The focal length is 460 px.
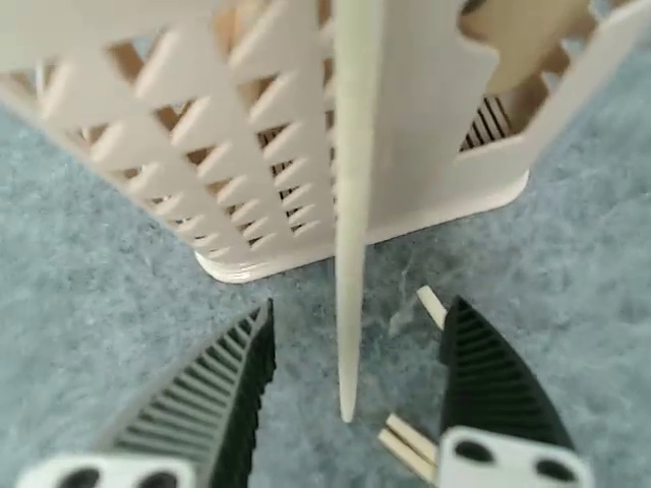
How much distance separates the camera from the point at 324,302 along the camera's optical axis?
0.173m

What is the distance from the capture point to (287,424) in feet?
0.540

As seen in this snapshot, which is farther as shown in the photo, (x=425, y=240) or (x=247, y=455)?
(x=425, y=240)

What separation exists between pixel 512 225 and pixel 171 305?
13.4 centimetres

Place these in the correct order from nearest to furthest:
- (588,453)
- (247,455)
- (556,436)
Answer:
(556,436) → (247,455) → (588,453)

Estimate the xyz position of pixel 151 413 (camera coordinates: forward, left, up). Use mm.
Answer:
(86, 32, -31)

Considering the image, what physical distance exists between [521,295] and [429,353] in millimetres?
40

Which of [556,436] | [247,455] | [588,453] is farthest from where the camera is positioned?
[588,453]

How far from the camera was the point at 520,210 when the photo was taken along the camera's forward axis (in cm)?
17.4

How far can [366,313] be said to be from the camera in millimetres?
171

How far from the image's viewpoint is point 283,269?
0.583 ft

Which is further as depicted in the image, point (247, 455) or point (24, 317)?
point (24, 317)

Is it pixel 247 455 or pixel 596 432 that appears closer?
pixel 247 455

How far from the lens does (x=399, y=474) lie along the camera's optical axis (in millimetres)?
158

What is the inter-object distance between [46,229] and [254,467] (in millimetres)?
128

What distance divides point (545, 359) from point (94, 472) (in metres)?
0.145

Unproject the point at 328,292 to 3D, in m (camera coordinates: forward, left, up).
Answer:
(0.174, -0.001, -0.017)

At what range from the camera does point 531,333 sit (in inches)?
6.46

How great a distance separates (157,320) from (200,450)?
109 millimetres

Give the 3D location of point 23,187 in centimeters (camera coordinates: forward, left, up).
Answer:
(19.7, 12.8, 2.6)

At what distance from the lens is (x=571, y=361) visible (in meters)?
0.161

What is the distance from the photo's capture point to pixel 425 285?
171mm

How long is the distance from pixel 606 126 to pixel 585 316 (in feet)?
0.245
